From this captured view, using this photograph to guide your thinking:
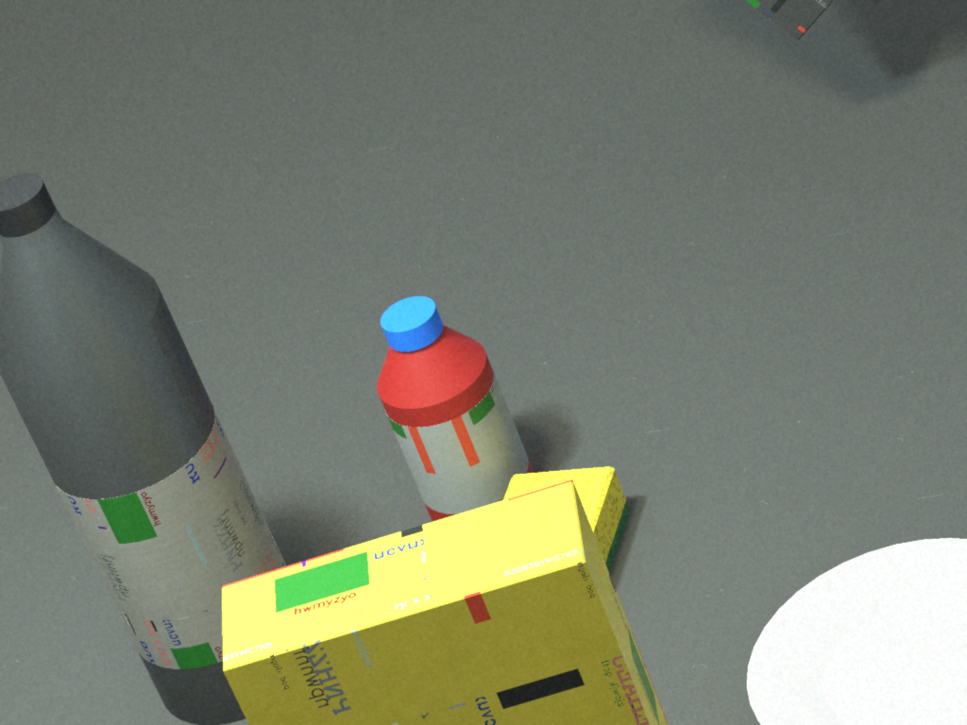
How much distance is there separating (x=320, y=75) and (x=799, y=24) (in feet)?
1.395

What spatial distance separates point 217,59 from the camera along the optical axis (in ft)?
7.906

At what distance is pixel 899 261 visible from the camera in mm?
1976

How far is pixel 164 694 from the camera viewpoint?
1849 mm

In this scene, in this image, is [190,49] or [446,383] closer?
[446,383]

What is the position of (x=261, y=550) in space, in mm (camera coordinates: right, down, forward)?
(-113, 95, 1812)

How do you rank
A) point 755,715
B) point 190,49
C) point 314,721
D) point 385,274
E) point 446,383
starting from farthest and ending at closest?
1. point 190,49
2. point 385,274
3. point 446,383
4. point 755,715
5. point 314,721

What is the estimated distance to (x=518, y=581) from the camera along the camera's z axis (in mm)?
1518

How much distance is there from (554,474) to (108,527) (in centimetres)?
24.5

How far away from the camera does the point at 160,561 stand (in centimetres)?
177.7

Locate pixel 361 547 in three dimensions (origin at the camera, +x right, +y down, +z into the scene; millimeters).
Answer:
(-54, 81, 1572)

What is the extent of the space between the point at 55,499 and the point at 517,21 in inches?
19.08

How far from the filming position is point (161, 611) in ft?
5.897

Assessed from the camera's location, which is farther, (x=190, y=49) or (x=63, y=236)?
(x=190, y=49)

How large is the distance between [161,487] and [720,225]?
0.447 m

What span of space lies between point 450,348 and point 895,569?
0.266 meters

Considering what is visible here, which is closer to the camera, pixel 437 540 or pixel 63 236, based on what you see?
pixel 437 540

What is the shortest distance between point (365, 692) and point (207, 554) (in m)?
0.257

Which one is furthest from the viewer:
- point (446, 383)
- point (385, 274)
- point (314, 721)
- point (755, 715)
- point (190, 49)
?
point (190, 49)

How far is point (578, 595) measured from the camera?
1524 millimetres

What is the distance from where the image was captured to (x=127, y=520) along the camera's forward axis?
176.3cm

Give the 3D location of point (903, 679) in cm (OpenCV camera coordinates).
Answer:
(19.9, 15.0, 169.8)

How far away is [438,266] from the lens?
2120 mm
